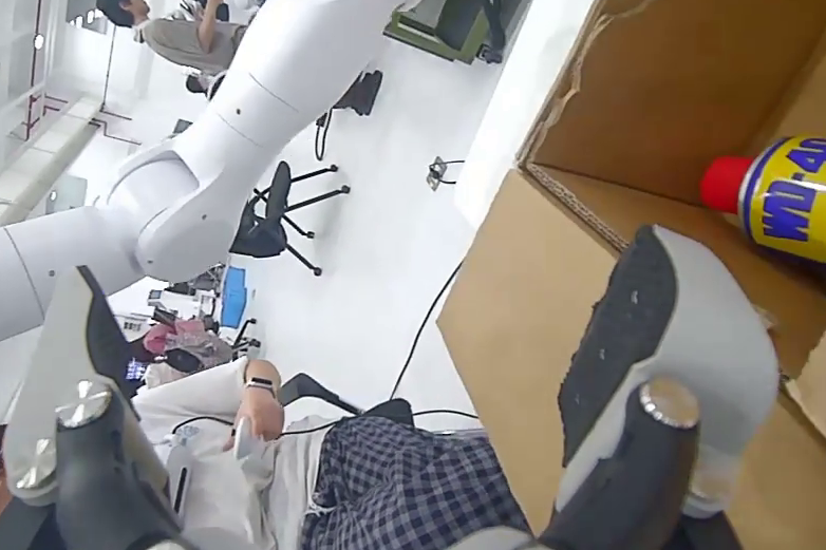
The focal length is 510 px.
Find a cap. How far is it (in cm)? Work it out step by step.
Position in the image: (723, 181)
Edge pixels: (715, 209), (730, 157)
Apparent span = sqrt((730 - 715)^2 + (209 - 157)^2) = 54 px
True span: about 3.1 cm
Distance = focal length * true span / apparent span = 510 * 3.1 / 54 = 29.3 cm
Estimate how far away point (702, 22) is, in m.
0.26
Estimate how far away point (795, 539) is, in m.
0.13
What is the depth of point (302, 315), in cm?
336.6
